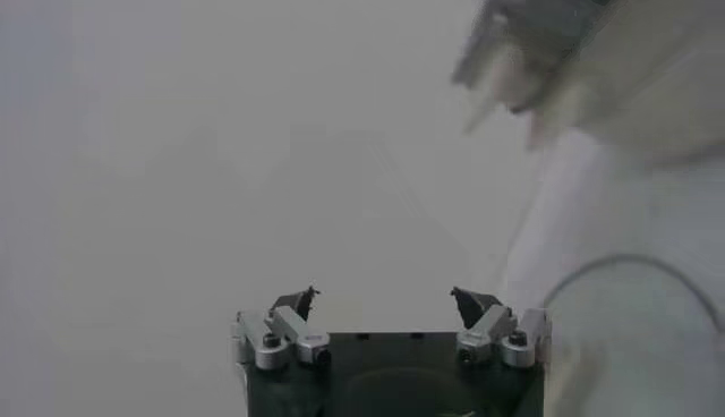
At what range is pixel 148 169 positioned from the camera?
687 mm

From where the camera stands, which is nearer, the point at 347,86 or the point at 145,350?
the point at 347,86

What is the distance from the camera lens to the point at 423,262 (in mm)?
676

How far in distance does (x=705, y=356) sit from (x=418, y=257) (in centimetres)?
45.1

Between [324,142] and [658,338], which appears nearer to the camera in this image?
[658,338]

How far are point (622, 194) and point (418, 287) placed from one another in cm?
36.8

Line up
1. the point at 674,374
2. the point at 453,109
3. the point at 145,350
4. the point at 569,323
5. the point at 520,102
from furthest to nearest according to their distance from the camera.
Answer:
1. the point at 145,350
2. the point at 453,109
3. the point at 569,323
4. the point at 520,102
5. the point at 674,374

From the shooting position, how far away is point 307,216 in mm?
677

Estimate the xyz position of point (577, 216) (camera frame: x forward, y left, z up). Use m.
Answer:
(0.474, -0.272, -0.009)

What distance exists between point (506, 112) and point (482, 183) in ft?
0.42

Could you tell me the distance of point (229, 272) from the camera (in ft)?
2.28

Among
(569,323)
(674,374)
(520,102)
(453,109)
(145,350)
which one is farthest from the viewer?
(145,350)

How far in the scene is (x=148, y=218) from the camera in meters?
0.69

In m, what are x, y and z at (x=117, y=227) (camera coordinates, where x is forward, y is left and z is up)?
(0.700, 0.468, -0.032)

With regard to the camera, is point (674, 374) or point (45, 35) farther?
point (45, 35)

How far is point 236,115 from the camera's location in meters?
0.67

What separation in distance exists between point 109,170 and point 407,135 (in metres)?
0.56

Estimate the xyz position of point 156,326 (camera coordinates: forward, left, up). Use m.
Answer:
(0.712, 0.400, -0.225)

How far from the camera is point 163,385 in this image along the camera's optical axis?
0.72m

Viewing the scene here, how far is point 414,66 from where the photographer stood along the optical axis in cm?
65.0

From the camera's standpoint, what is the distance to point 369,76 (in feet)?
2.14

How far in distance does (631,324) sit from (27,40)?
101.3cm

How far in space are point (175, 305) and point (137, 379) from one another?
0.17 m
